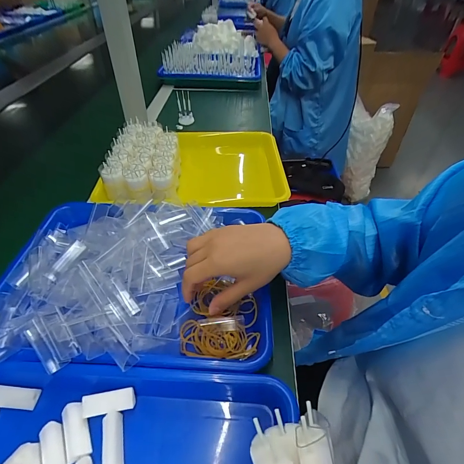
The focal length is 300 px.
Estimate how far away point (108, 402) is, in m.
0.280
